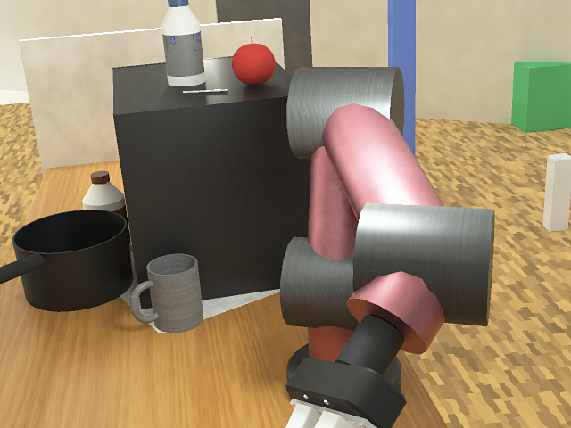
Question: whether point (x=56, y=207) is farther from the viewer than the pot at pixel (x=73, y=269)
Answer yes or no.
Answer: Yes

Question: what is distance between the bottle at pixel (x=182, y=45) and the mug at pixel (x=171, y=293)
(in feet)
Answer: 1.2

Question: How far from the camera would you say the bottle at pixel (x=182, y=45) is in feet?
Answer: 3.8

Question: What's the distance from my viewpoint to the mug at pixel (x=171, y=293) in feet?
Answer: 3.5

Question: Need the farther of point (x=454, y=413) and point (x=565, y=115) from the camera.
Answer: point (x=565, y=115)

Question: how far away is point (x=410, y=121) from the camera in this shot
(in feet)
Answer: 8.9

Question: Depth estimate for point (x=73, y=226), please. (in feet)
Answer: 4.2

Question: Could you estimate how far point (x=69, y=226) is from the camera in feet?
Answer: 4.2

